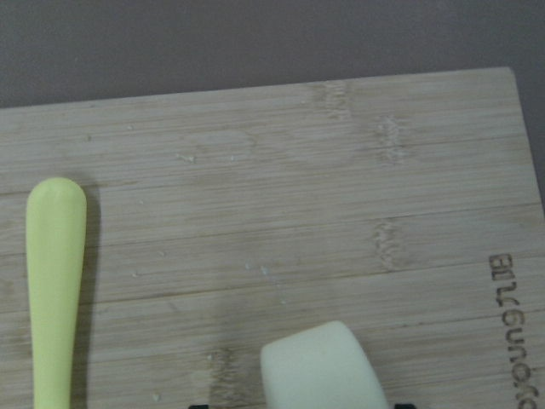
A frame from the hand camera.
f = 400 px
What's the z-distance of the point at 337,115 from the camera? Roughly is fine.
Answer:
Its depth is about 7in.
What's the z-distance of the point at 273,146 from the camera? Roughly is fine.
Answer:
Its depth is about 7in.
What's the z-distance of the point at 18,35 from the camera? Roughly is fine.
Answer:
Its depth is about 7in.
